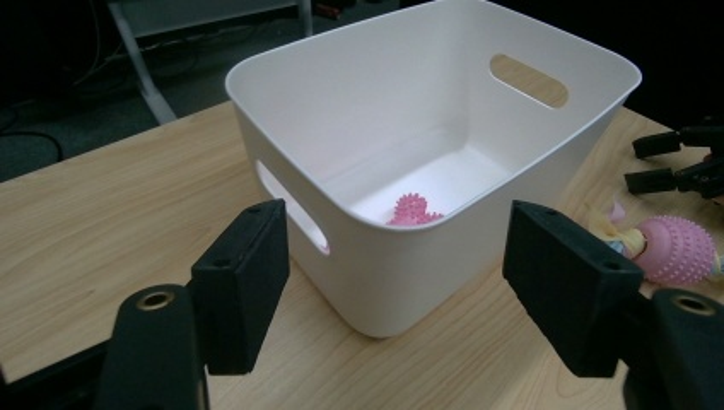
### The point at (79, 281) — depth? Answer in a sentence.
Relative to the camera, the point at (79, 281) sits at a depth of 29.4 cm.

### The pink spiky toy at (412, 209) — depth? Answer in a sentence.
Relative to the camera, the pink spiky toy at (412, 209) sits at a depth of 32.3 cm.

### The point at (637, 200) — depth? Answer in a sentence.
Relative to the camera, the point at (637, 200) sits at a depth of 38.3 cm.

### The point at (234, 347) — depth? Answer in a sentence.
Relative to the camera, the point at (234, 347) sits at a depth of 7.1 cm.

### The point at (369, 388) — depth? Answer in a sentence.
Relative to the camera, the point at (369, 388) sits at a depth of 25.4 cm.

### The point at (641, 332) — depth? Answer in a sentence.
Relative to the camera, the point at (641, 332) sits at a depth of 6.3 cm.

